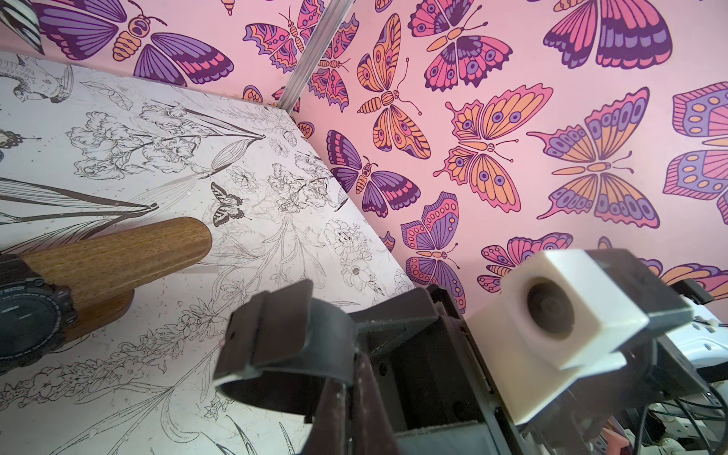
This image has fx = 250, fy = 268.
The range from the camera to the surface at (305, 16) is 26 inches.
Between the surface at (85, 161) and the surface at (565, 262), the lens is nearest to the surface at (565, 262).
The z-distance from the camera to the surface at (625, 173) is 18 inches.
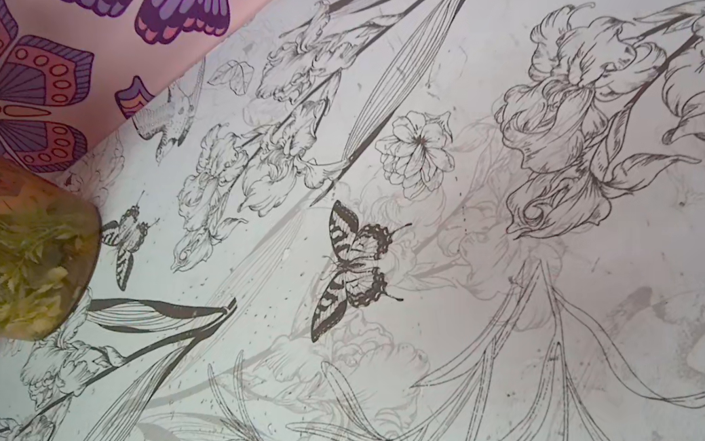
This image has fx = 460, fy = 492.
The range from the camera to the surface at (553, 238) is 9 inches.
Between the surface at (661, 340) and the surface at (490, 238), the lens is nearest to the surface at (661, 340).
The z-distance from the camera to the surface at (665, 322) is 7 inches.
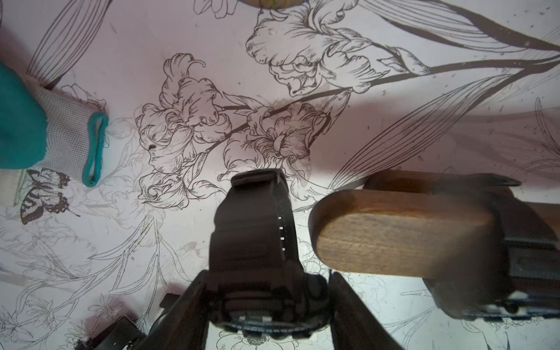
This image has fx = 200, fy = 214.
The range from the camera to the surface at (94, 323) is 9 inches.
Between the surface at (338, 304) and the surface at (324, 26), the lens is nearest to the surface at (338, 304).
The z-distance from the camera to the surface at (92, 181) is 7 inches.
